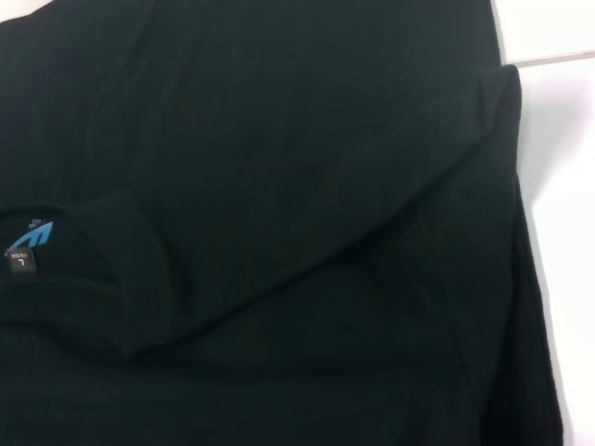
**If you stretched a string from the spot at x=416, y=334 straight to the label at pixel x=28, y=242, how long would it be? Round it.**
Approximately 25 cm

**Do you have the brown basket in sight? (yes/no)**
No

